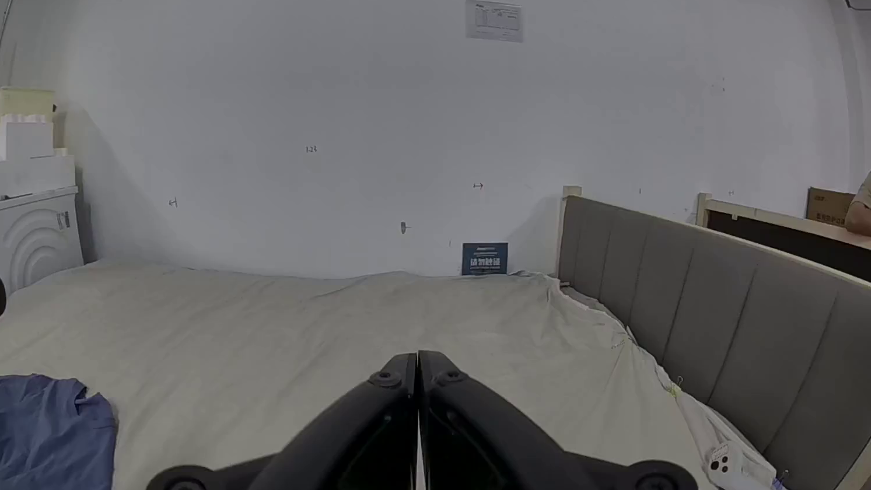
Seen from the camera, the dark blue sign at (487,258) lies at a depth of 48.8 in.
